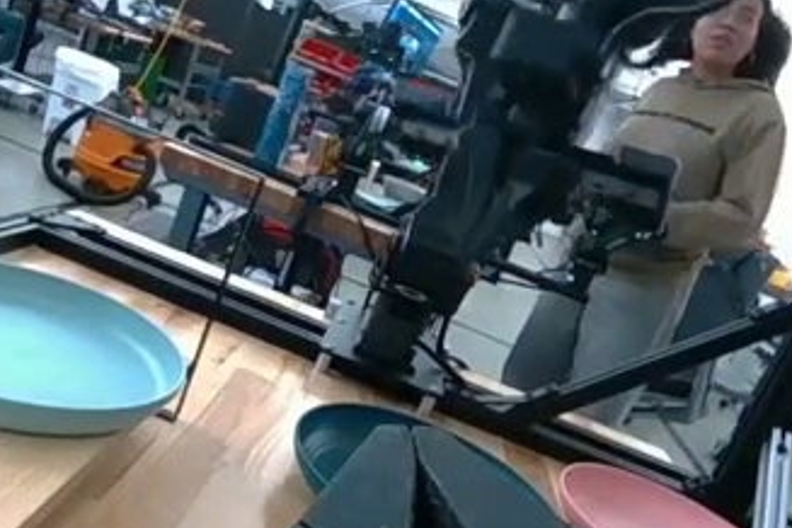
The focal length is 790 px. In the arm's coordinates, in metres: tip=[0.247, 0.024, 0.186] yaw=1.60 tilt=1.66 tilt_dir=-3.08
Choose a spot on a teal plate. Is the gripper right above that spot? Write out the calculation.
Teal plate: pixel (10, 347)
Spot straight below the gripper: below the image
Offset right in the image ≈ -0.165 m
Offset up in the image ≈ 0.336 m
Image right, in the arm's axes = (cos(yaw), sin(yaw)) = (cos(1.60), sin(1.60)) = (-0.029, 1.000)
Image up, in the arm's axes = (-sin(yaw), cos(yaw)) = (-1.000, -0.029)
Move = offset right · image right + offset up · image up = -0.165 · (-0.029, 1.000) + 0.336 · (-1.000, -0.029) = (-0.331, -0.175) m
Target = tip + move = (0.247, 0.024) + (-0.331, -0.175) = (-0.084, -0.151) m
Distance to move = √((-0.331)² + (-0.175)²) = 0.374 m
Lined up (within 0.02 m)? 0.374 ≥ 0.02, so no
